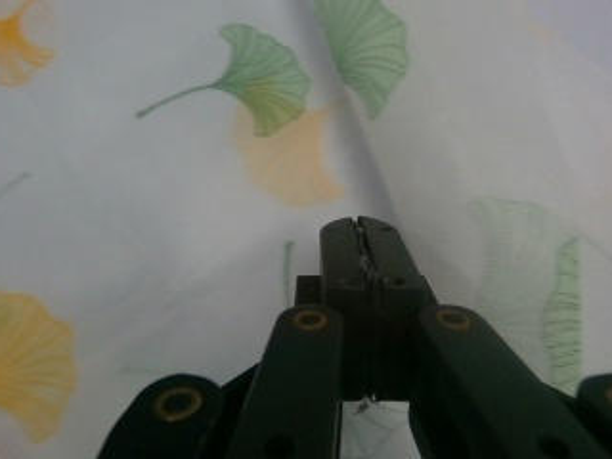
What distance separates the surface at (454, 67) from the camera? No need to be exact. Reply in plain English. About 15 cm from the camera.
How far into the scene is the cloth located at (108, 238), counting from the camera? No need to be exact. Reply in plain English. The camera is 13 cm from the cloth located at (108, 238).
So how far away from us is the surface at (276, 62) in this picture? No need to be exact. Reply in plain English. Somewhere near 16 cm.
